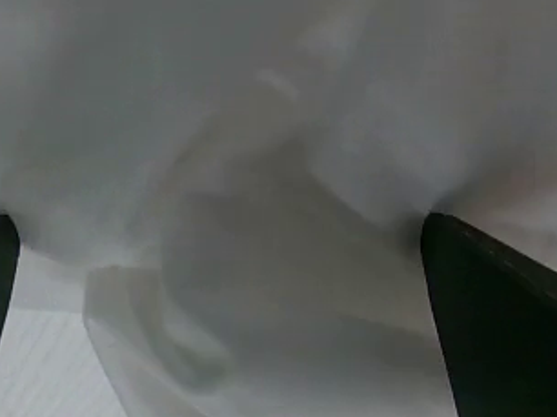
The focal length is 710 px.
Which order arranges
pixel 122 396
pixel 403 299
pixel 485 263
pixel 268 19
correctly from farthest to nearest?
pixel 122 396, pixel 403 299, pixel 268 19, pixel 485 263

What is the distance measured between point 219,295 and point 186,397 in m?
0.03

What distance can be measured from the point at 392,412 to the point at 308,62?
8.5cm

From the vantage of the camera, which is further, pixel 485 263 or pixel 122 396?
pixel 122 396

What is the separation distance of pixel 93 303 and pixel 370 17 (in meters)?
0.09

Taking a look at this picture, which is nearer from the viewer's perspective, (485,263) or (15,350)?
(485,263)

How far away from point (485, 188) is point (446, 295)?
0.098 feet

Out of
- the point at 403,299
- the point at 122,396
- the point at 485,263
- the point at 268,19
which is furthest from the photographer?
the point at 122,396

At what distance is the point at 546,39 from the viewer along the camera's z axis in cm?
14.7

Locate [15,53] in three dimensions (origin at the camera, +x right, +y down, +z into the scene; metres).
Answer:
(-0.055, -0.032, 0.141)

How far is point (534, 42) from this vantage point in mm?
147

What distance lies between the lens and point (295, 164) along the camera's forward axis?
157mm

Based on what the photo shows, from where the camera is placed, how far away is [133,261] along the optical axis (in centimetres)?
16.6

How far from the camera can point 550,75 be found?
0.494ft

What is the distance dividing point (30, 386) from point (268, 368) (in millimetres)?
86

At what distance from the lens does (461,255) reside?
5.27 inches

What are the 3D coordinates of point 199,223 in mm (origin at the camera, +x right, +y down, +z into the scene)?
(-18, 3, 161)

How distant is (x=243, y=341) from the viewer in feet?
0.55

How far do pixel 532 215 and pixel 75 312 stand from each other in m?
0.11

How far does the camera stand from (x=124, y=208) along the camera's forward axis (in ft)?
0.51

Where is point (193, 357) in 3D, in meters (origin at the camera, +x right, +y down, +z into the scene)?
(-0.021, 0.036, 0.172)

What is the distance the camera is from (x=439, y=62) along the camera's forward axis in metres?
0.15

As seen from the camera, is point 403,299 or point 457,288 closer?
point 457,288
